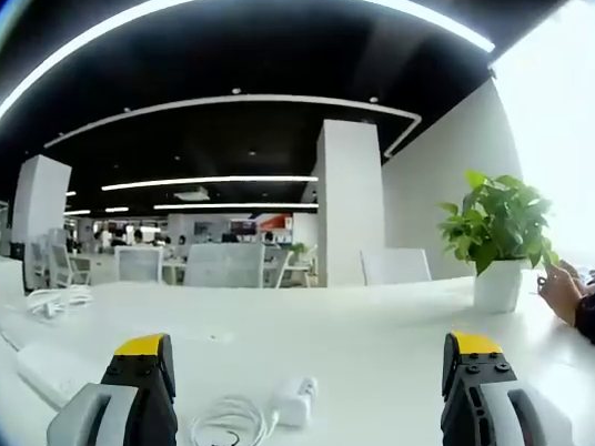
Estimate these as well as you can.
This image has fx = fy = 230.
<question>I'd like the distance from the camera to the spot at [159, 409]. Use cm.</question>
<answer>5.1 centimeters</answer>
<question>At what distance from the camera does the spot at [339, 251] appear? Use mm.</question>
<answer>2787 millimeters</answer>
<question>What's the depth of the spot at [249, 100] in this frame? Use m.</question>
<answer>2.507 meters</answer>
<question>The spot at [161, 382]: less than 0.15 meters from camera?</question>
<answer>yes</answer>
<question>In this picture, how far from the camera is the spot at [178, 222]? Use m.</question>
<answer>4.712 meters</answer>
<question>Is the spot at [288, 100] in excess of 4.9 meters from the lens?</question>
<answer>no</answer>
